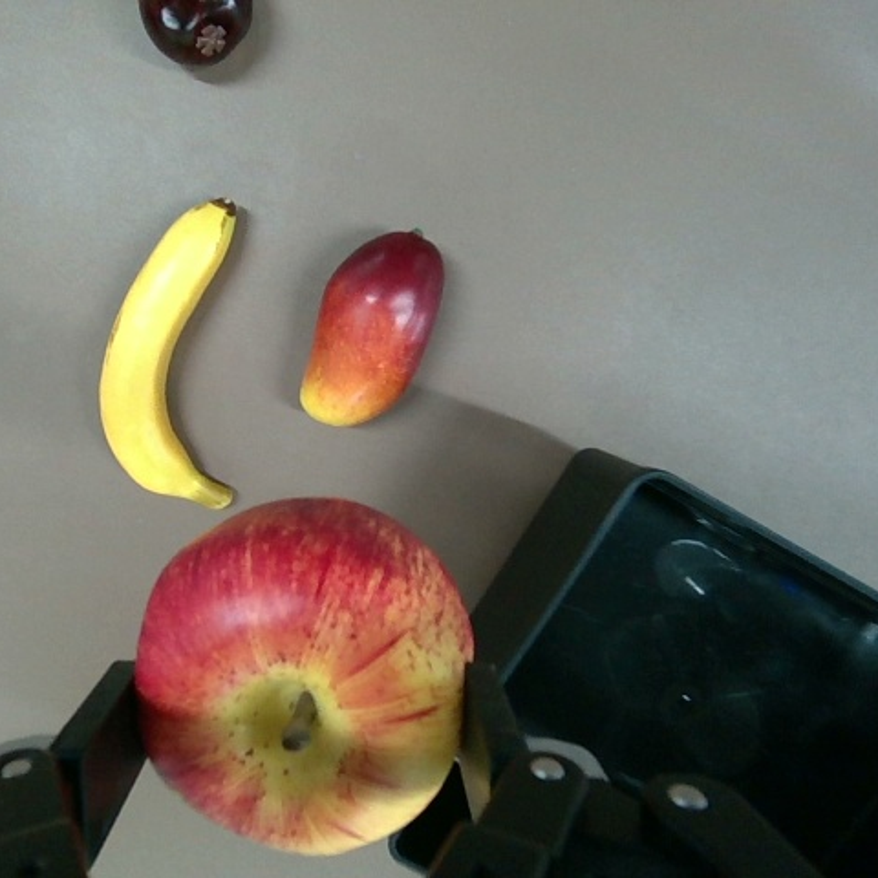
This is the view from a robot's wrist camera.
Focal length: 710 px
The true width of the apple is 6.4 cm.
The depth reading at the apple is 12.9 cm.
